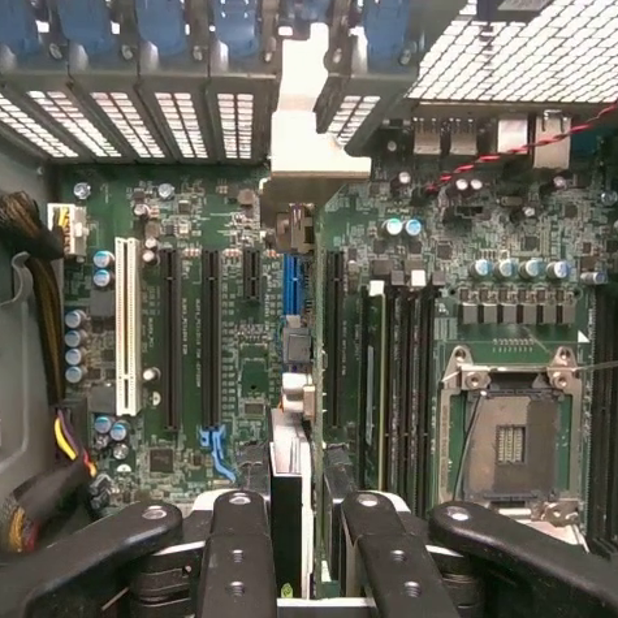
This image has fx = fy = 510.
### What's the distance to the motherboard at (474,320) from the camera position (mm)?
257mm or so.

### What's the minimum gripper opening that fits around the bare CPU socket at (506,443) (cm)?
Roughly 4.6cm.

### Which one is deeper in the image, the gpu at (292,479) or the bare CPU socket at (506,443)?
The bare CPU socket sits farther back.

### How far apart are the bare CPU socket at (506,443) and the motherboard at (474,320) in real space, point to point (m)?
About 0.069m apart.

